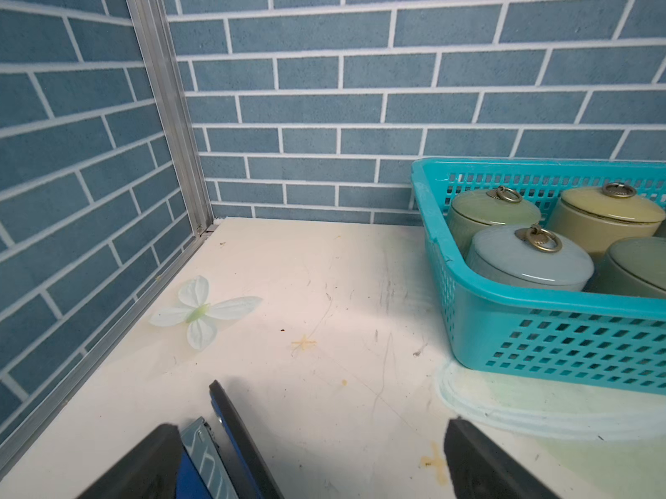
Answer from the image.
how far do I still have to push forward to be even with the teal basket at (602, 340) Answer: 79 mm.
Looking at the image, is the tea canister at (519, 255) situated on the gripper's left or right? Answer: Going by the photo, right.
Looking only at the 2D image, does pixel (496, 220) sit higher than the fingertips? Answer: Yes.
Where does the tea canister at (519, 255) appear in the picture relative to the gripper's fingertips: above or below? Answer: The tea canister at (519, 255) appears above the gripper's fingertips in the picture.
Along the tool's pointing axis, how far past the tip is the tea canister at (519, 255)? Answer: Close to 127 mm.
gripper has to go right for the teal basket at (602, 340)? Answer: yes
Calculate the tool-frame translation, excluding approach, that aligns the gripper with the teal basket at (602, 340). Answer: Shift 189 mm right and 33 mm down.
